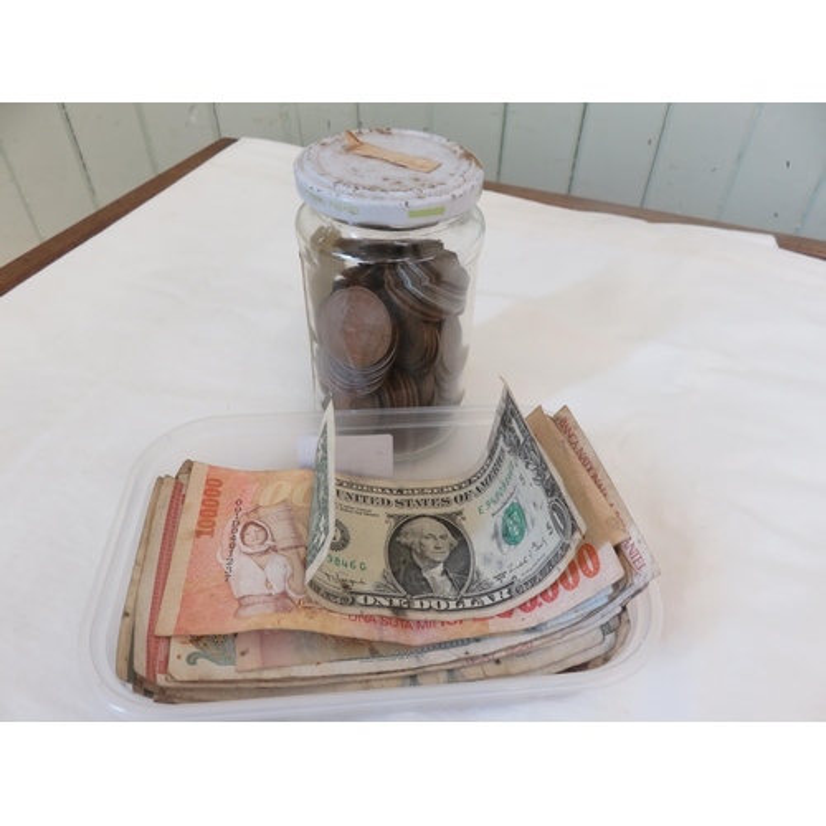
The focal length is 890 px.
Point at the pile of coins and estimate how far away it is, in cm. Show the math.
Location: (390, 324)
Endpoints: (389, 242), (394, 407)
Span in the image = √((394 − 389)² + (407 − 242)²) = 165 px
True span ≈ 6.2 cm
Distance from the camera = focal length × true span / span in the image = 890 × 6.2 / 165 = 33.4 cm
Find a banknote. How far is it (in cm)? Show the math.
Location: (427, 678)
Endpoints: (139, 691), (615, 645)
Span in the image = √((615 − 139)² + (691 − 645)²) = 478 px
True span ≈ 16.0 cm
Distance from the camera = focal length × true span / span in the image = 890 × 16.0 / 478 = 29.8 cm
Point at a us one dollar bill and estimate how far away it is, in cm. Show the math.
Location: (448, 532)
Endpoints: (309, 569), (570, 503)
Span in the image = √((570 − 309)² + (569 − 503)²) = 269 px
True span ≈ 10.0 cm
Distance from the camera = focal length × true span / span in the image = 890 × 10.0 / 269 = 33.1 cm
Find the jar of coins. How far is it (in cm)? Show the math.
Location: (390, 265)
Endpoints: (387, 129), (390, 407)
Span in the image = √((390 − 387)² + (407 − 129)²) = 278 px
True span ≈ 10.3 cm
Distance from the camera = focal length × true span / span in the image = 890 × 10.3 / 278 = 33.0 cm
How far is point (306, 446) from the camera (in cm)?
35.4
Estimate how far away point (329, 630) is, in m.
0.302
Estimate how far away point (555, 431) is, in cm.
32.7
